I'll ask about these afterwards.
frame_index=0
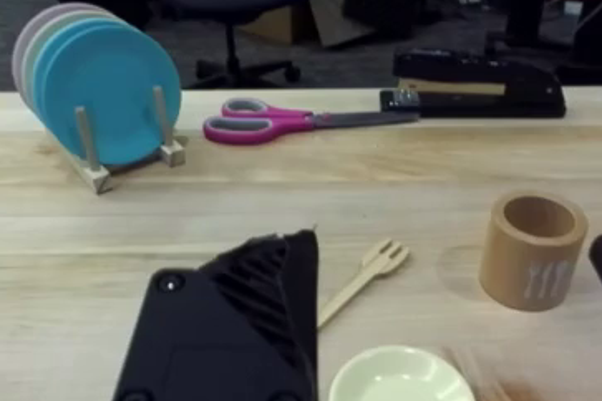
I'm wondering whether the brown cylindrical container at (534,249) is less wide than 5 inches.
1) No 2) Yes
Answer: 2
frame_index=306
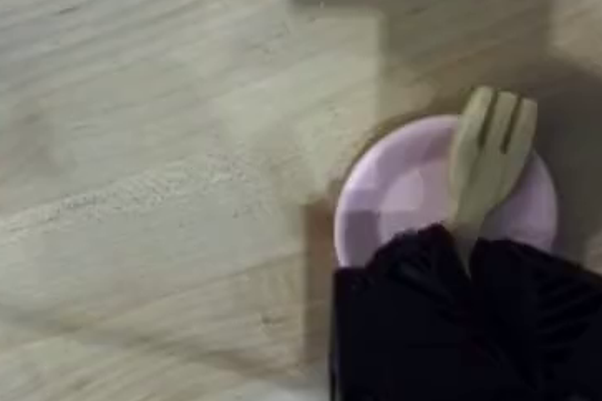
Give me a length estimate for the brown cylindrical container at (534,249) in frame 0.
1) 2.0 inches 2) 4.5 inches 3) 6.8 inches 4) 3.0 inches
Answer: 4
